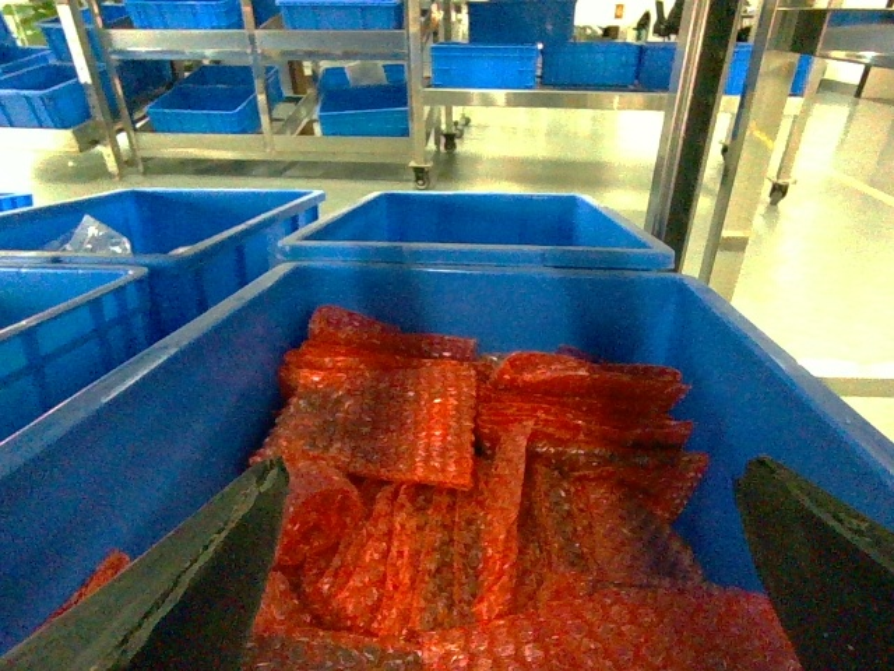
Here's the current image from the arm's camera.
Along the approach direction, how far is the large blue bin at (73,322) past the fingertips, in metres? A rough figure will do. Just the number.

0.27

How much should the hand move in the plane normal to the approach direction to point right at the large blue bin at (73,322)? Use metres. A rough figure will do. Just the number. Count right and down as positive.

[-0.28, 0.11]

